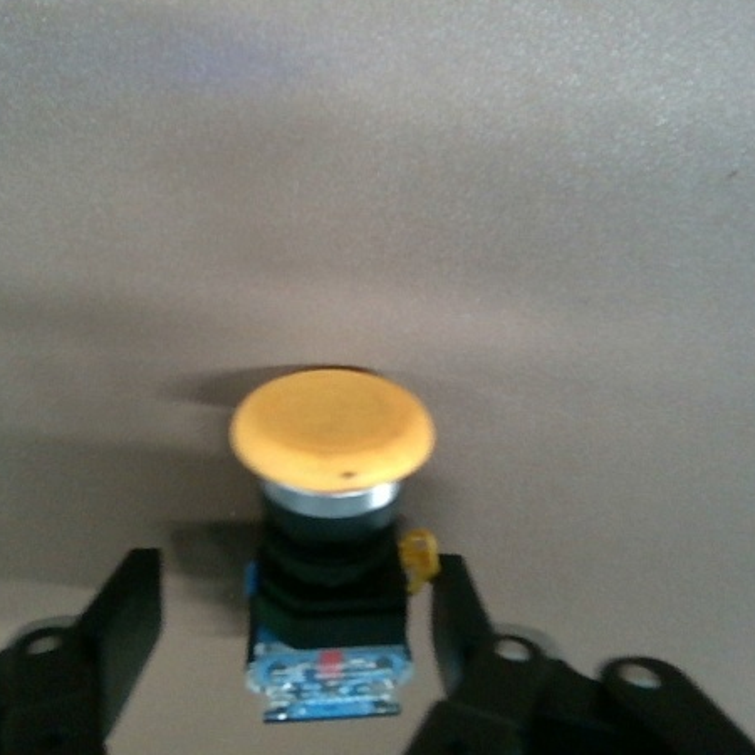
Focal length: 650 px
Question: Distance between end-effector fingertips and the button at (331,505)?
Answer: 6.4 centimetres

